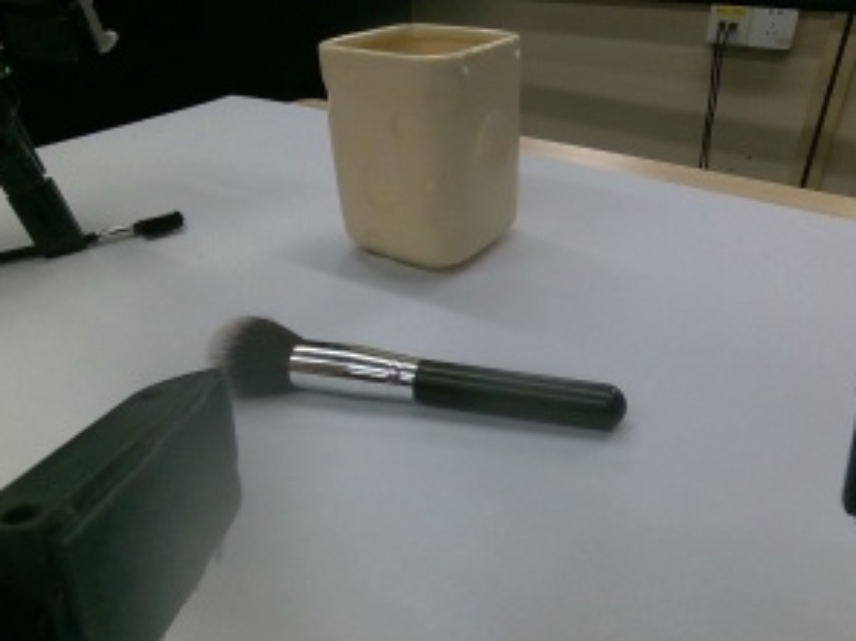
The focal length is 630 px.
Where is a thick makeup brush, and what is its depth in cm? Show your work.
Location: (274, 364)
Edges: (212, 353), (620, 391)
Size in pixels = √((620 − 212)² + (391 − 353)²) = 410 px
Physical size ≈ 16.6 cm
Depth = focal length × physical size / size in pixels = 630 × 16.6 / 410 = 25.5 cm
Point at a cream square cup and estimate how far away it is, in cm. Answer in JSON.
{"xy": [422, 79], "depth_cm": 28.0}
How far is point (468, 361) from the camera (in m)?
0.28
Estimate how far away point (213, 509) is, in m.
0.08
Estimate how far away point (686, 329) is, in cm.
29.4
